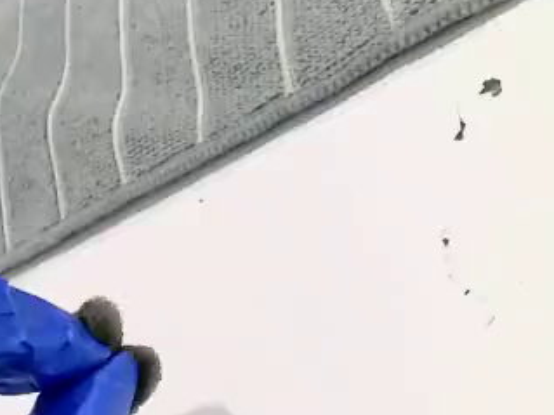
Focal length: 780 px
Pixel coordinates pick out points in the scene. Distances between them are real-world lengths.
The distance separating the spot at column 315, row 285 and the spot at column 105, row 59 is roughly 4 inches.
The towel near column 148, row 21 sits 9 inches from the camera.
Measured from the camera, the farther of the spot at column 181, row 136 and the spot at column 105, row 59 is the spot at column 105, row 59.
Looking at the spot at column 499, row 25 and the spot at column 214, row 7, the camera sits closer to the spot at column 499, row 25.
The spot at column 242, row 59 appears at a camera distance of 7 inches.
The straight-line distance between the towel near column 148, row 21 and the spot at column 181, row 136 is 2 inches.
